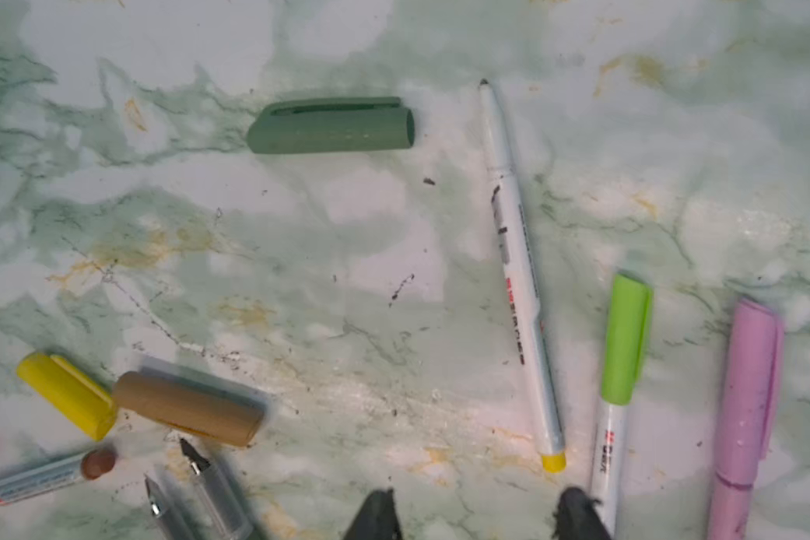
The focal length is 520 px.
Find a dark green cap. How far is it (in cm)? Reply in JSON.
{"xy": [328, 124], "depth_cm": 17.5}
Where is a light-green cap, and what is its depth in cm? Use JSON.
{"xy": [629, 293], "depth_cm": 17.2}
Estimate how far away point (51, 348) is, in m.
0.214
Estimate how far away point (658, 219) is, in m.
0.176
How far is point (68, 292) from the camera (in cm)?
20.9
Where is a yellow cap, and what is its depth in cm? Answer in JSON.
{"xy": [53, 377], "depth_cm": 20.6}
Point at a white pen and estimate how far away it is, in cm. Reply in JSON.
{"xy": [510, 219], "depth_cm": 17.5}
